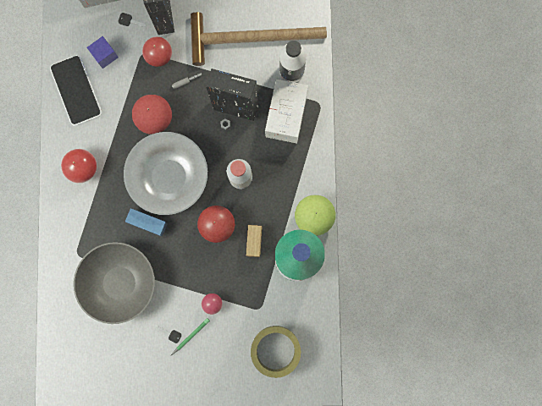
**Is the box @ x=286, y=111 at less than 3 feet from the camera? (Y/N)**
N

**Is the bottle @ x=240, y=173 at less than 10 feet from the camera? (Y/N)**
Y

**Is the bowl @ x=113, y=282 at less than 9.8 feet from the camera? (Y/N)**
Y

